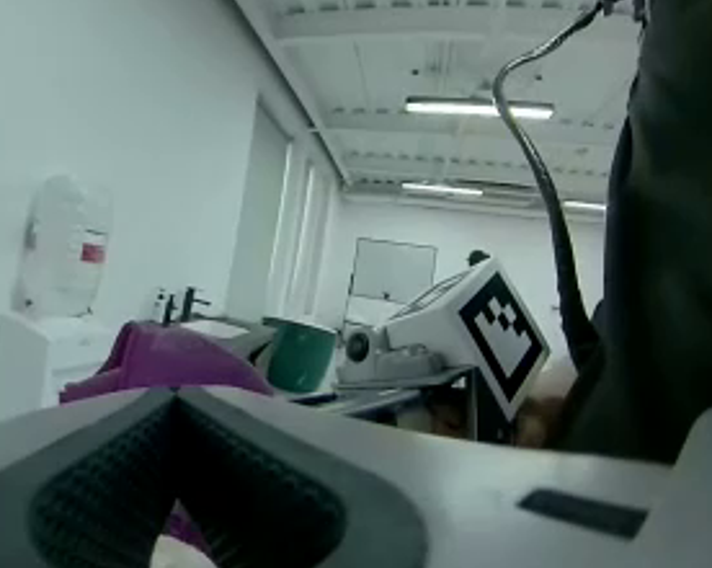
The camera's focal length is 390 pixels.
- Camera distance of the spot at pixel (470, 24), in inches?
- 97.8 in
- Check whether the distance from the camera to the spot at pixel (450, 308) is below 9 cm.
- nope
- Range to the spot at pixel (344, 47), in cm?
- 296.7 cm
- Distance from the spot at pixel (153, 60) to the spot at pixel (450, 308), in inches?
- 74.3 in
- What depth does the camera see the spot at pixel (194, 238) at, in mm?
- 2175 mm
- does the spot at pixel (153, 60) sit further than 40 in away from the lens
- yep
